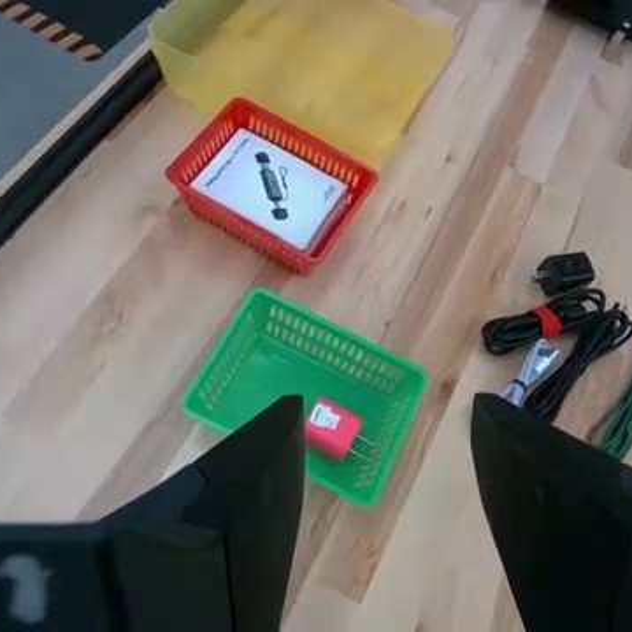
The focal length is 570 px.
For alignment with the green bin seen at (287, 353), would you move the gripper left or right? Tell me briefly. Left, no doubt.
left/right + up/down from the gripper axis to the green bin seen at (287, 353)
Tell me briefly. It's 59 mm left and 135 mm down.
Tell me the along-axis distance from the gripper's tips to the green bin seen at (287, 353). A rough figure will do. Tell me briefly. Around 348 mm forward.
